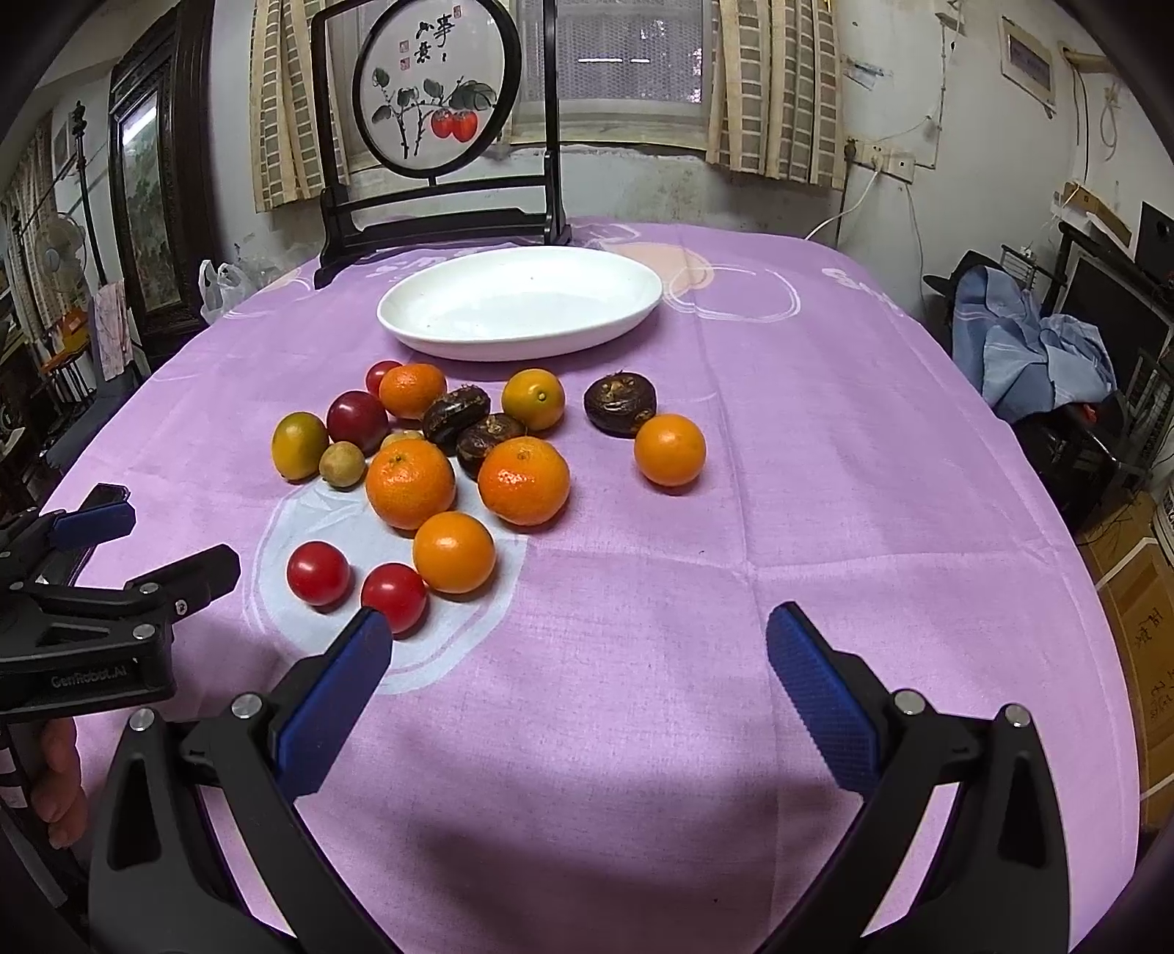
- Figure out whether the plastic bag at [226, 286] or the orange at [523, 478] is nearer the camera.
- The orange
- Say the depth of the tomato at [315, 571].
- 0.171 meters
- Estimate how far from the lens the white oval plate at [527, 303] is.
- 0.412 meters
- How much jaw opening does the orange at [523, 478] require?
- 0.043 meters
